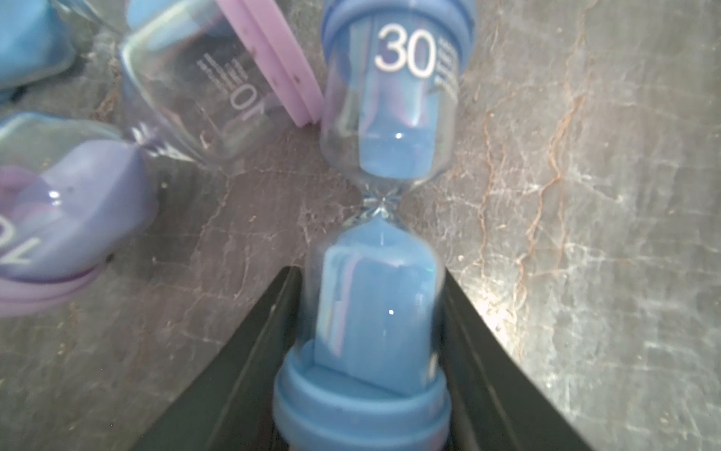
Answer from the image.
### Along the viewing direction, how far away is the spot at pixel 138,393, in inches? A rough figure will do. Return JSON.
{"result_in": 4}

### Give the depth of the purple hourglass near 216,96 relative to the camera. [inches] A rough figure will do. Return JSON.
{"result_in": 3}

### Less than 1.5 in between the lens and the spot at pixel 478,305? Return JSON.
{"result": false}

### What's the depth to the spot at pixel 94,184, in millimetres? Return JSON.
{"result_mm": 74}

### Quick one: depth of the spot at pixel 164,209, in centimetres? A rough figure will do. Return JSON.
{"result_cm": 11}

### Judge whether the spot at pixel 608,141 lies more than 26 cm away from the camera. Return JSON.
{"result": false}

